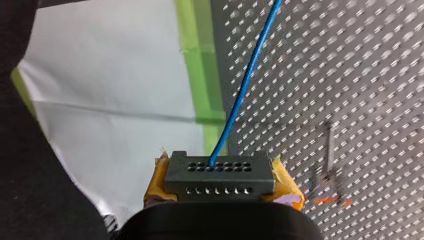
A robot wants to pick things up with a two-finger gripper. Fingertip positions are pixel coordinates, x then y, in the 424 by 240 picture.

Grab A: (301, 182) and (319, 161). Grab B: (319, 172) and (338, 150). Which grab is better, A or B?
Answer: B

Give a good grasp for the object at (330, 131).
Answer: [[309, 170], [357, 157]]

